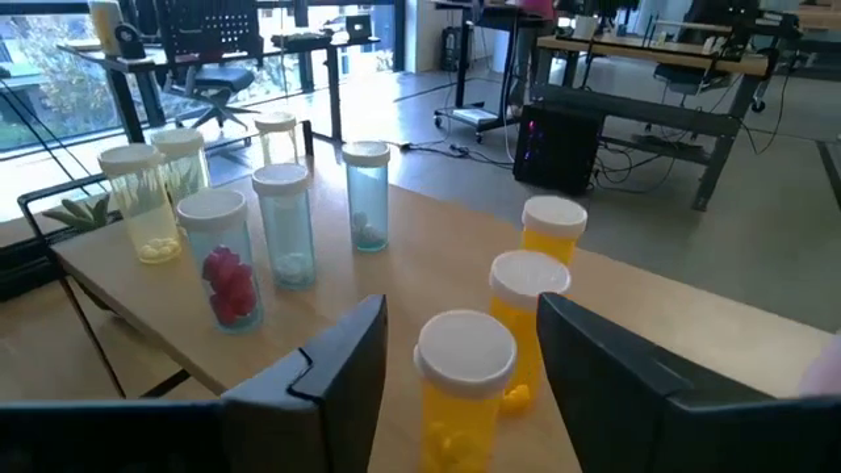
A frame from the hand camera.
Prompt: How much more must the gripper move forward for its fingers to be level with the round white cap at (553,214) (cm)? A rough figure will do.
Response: 7 centimetres in the pointing direction.

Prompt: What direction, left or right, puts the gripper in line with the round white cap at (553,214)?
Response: Right, judging by the image.

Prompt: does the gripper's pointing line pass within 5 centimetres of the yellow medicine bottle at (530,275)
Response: yes

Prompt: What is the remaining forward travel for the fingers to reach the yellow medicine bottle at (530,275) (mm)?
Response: Estimated 30 millimetres.

